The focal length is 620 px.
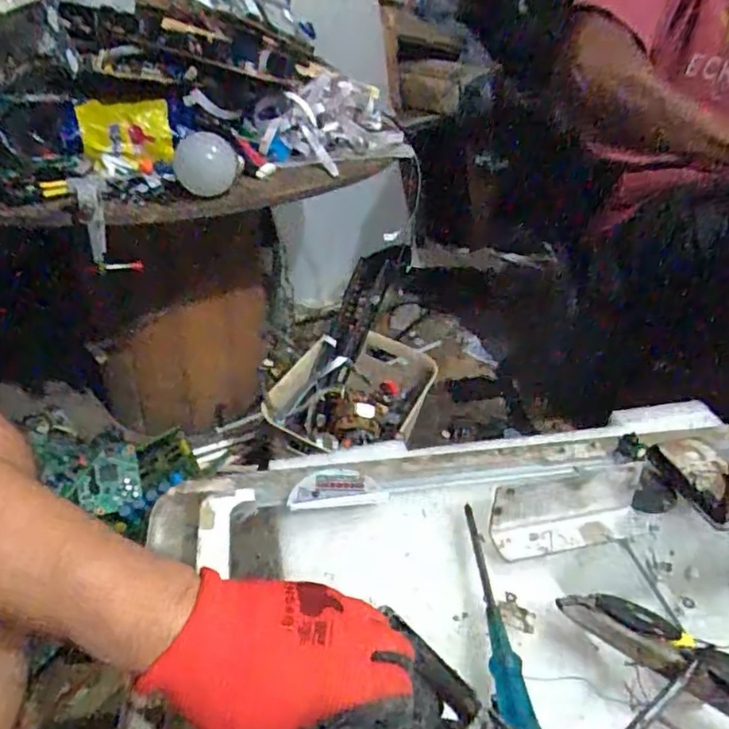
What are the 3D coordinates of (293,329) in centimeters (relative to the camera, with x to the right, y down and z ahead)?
(-15.2, -7.4, 132.0)

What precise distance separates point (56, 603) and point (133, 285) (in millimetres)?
456

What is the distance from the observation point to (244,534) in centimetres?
50.7

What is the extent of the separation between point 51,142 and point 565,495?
63.8 cm

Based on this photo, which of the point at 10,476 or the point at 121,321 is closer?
the point at 10,476

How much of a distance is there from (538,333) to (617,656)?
102.3 cm

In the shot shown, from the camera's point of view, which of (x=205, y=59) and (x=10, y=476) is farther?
(x=205, y=59)

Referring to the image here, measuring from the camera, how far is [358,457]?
0.60 meters

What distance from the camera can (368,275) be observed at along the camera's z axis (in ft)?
4.51

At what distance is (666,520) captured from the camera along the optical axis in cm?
52.4

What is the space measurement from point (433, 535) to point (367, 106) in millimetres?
602

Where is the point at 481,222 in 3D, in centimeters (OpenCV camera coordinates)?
(25.8, -31.2, 135.3)

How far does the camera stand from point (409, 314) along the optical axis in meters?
1.47

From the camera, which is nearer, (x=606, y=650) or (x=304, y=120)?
(x=606, y=650)

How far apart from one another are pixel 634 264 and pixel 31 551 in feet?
3.85

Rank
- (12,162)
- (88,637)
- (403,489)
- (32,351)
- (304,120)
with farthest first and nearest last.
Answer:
(32,351) > (304,120) > (12,162) > (403,489) > (88,637)

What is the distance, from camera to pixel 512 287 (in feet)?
4.71

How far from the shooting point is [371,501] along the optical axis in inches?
21.13

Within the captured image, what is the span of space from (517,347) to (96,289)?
97.4 centimetres

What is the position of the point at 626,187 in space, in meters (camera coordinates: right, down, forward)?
(0.458, -0.310, 1.074)

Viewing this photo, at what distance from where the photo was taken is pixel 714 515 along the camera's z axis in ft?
1.71

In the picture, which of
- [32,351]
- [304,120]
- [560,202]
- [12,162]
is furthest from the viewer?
[560,202]

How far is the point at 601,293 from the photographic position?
122.9cm
